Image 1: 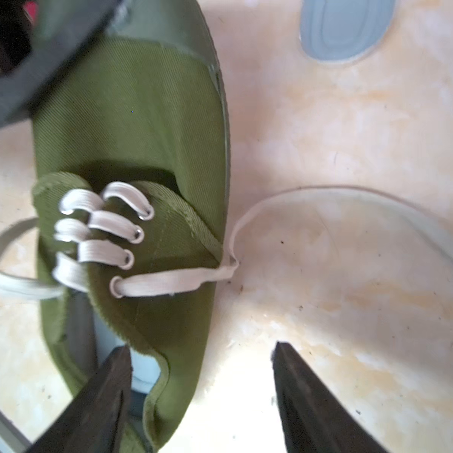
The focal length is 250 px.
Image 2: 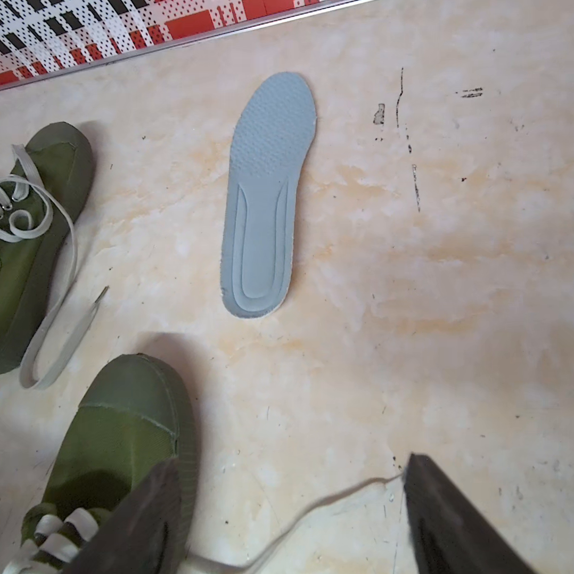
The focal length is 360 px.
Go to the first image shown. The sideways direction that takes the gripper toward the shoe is left.
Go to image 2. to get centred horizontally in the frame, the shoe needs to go right.
